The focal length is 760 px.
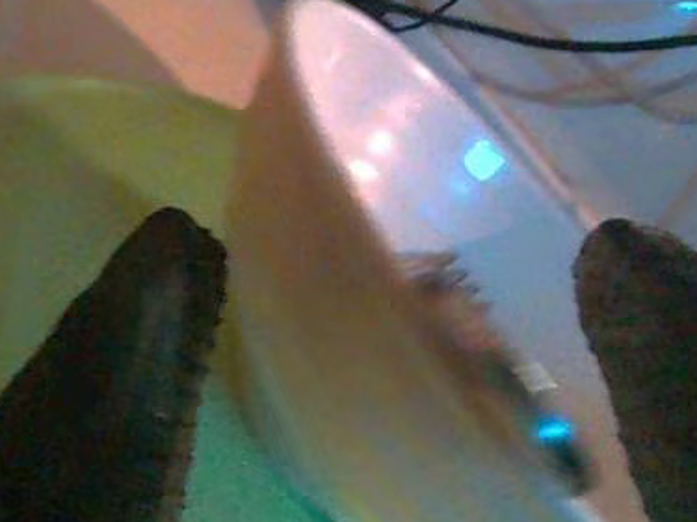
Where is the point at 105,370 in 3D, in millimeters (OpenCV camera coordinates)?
(-22, 10, 70)

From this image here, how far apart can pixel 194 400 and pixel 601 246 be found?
55 millimetres

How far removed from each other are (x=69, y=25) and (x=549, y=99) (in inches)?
14.65

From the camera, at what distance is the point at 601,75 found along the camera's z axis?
0.500m

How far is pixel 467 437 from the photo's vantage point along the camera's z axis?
10.1 cm

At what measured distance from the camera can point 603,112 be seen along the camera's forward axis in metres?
0.516

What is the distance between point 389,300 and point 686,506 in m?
0.043

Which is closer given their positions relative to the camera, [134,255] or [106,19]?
[134,255]

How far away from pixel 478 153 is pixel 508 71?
0.312 m

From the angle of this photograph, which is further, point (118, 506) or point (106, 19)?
point (106, 19)

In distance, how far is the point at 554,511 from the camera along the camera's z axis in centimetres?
10.0

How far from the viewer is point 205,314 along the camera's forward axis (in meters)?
0.090

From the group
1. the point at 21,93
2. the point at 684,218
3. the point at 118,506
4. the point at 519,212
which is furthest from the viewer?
the point at 684,218

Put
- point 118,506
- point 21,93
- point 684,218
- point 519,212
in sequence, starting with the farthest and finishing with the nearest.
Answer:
point 684,218 → point 519,212 → point 21,93 → point 118,506

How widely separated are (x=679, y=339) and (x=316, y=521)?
108 millimetres

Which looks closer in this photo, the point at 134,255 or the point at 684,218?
the point at 134,255

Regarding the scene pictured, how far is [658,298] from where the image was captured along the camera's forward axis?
8.4cm

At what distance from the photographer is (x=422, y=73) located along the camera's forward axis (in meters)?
0.205

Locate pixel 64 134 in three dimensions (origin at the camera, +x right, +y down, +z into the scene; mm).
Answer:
(-64, -29, 168)

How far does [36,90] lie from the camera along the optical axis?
0.543ft

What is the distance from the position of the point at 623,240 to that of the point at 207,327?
5.3 cm

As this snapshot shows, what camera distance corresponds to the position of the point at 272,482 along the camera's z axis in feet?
0.528

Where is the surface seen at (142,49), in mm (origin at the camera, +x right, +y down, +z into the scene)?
(-72, -74, 257)
